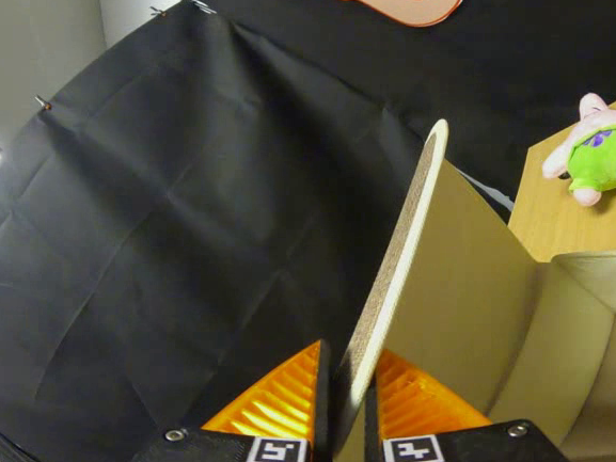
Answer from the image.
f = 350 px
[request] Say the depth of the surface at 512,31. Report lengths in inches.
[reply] About 22.0in
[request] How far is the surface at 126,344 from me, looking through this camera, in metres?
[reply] About 0.790m
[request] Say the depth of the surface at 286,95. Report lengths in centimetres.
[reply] About 104.0cm
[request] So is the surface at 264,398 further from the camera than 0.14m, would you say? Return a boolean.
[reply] False
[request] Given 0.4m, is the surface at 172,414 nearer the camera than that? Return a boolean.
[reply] False
